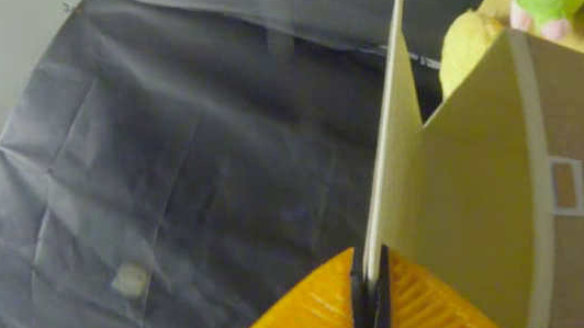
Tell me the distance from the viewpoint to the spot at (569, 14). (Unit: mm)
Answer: 294 mm.
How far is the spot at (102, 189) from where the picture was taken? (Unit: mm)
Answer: 908 mm.
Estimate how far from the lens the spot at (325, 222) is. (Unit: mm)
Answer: 880 mm.
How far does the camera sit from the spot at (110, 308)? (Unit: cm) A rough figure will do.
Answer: 80 cm.
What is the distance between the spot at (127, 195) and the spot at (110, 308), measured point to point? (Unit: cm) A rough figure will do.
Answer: 36 cm.
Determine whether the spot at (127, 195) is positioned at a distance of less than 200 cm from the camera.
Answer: Yes.
